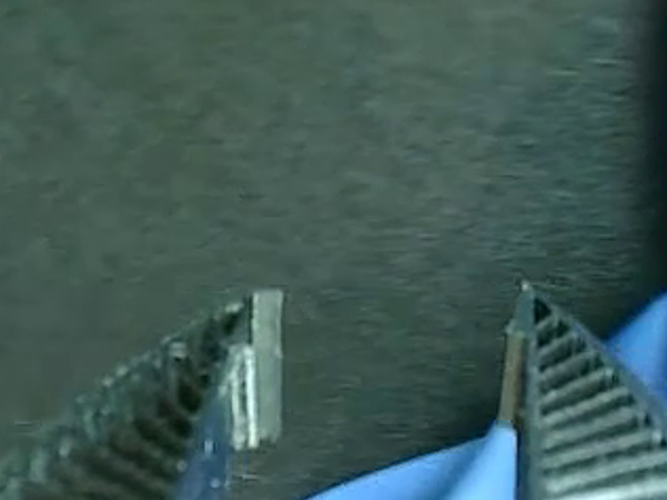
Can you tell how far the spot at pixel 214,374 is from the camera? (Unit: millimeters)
Close to 116 mm.
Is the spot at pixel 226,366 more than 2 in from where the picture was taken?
yes
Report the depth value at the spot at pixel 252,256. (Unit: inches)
About 9.7 in from the camera.
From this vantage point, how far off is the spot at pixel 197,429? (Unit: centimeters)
Somewhere near 10.6 cm.
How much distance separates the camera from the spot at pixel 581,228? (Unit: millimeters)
Roughly 226 mm from the viewpoint.
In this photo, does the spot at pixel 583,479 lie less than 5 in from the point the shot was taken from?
yes
